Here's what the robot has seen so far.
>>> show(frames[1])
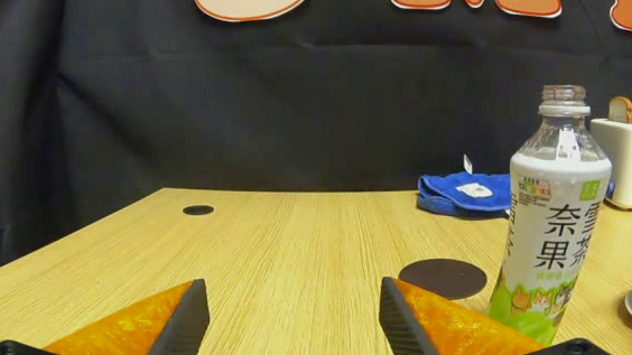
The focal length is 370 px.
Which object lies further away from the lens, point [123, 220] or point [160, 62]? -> point [160, 62]
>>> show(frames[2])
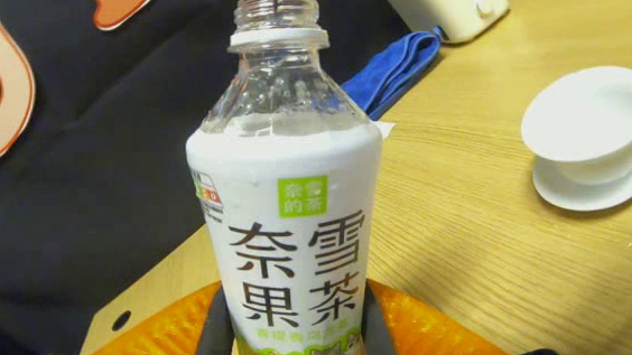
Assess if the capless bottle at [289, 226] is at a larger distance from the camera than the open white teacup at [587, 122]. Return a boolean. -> false
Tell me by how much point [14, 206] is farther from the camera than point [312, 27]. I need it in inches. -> about 17.5 inches
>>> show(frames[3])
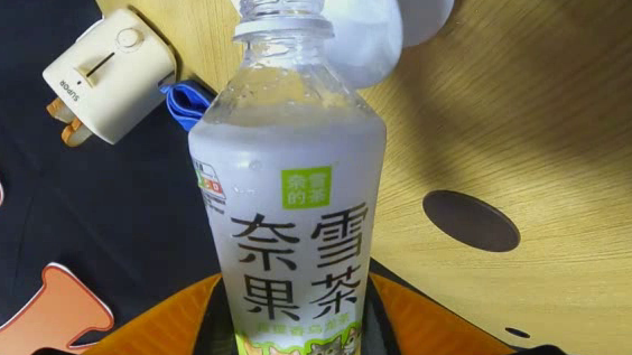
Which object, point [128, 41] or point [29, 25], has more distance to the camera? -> point [29, 25]
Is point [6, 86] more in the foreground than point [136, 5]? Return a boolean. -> false
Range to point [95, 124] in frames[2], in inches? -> about 22.1 inches
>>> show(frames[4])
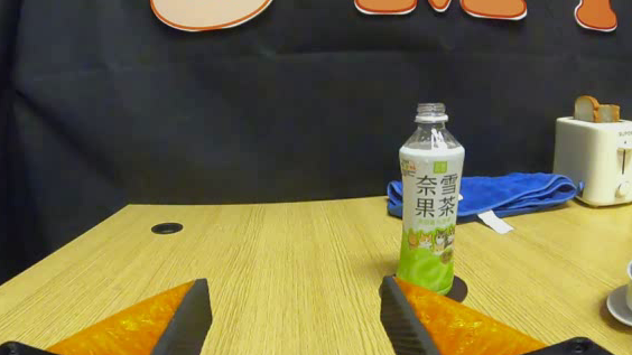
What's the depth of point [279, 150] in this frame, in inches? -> about 28.2 inches
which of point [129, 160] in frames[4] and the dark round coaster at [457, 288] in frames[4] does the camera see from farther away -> point [129, 160] in frames[4]
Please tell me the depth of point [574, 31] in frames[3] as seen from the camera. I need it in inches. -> about 4.5 inches
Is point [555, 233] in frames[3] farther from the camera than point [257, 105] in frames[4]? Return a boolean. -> false
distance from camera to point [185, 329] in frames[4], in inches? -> about 4.6 inches
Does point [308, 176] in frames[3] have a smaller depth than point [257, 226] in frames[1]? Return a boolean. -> true
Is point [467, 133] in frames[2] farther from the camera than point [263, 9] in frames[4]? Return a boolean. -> false
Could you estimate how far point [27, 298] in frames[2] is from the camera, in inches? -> about 22.8 inches
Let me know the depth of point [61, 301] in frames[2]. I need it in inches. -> about 24.5 inches
